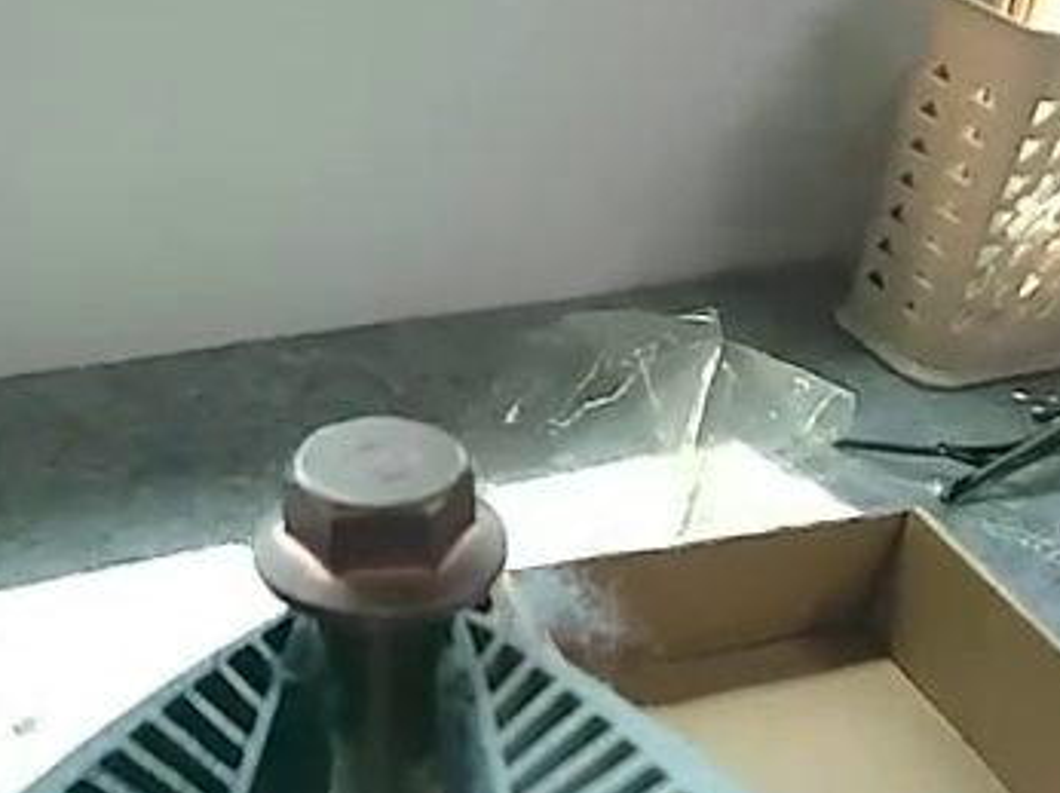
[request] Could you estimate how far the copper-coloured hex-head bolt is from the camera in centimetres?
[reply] 11.1 centimetres.
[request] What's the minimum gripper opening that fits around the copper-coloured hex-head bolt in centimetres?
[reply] 1.9 centimetres.
